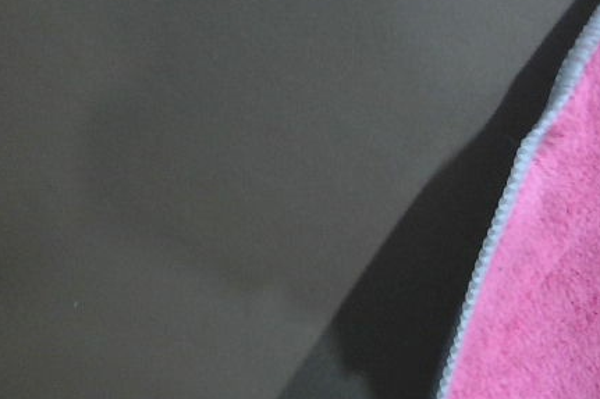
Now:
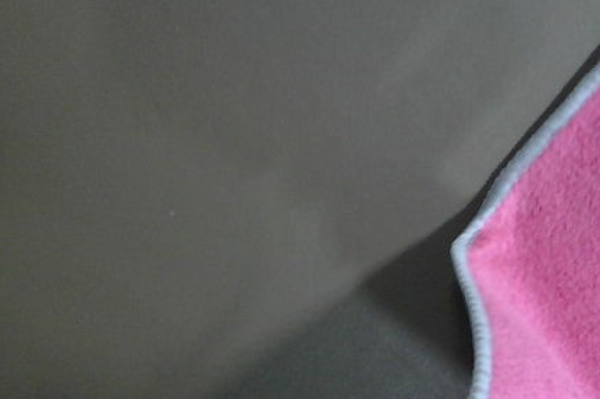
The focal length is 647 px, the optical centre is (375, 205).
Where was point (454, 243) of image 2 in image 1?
moved
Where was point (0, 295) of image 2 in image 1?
out of view
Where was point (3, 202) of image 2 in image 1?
out of view
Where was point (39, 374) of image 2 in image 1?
out of view
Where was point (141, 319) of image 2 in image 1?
out of view
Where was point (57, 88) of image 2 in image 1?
out of view
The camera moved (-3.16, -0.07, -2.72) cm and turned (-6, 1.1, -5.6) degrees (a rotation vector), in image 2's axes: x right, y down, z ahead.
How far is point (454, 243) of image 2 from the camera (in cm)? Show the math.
Same point in image 1: it moved, so can't triangulate
Estimated depth ≈ 22.9 cm
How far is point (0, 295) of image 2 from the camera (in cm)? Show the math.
Same point in image 1: out of view, so can't triangulate
Estimated depth ≈ 22.9 cm
